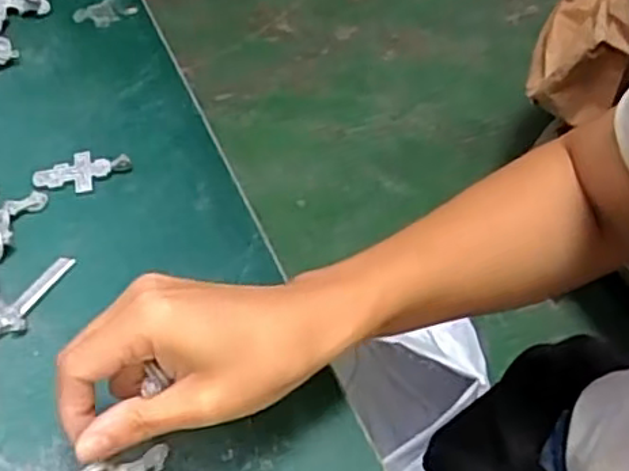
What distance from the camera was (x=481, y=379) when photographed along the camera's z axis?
78.4 cm

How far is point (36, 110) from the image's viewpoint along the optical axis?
1.678 feet

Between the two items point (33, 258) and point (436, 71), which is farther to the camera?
point (436, 71)

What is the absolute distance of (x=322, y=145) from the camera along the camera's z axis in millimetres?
1542

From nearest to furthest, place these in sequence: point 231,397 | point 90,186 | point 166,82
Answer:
point 231,397 → point 90,186 → point 166,82

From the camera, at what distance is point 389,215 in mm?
1499

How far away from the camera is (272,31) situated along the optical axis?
1833mm

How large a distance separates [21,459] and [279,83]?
54.79 inches

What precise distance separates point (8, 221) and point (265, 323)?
20.8cm

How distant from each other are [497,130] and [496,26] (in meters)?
0.323

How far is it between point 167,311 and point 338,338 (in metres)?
0.075

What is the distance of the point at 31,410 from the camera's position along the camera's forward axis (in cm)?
37.8

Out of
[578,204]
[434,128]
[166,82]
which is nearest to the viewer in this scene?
[578,204]

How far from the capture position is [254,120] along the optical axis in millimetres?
1581

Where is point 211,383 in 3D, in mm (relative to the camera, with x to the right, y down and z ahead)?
(-41, 58, 308)

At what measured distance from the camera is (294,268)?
140.2cm

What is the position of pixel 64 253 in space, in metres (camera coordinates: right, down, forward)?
(-0.141, 0.010, 0.436)

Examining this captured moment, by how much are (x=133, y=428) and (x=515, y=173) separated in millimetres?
247

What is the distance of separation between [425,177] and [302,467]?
1.234m

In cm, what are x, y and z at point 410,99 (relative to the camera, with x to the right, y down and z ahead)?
(20.0, -28.3, 160.8)

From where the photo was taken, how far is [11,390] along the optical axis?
1.266 ft

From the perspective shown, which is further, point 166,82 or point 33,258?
point 166,82

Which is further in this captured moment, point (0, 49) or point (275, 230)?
point (275, 230)
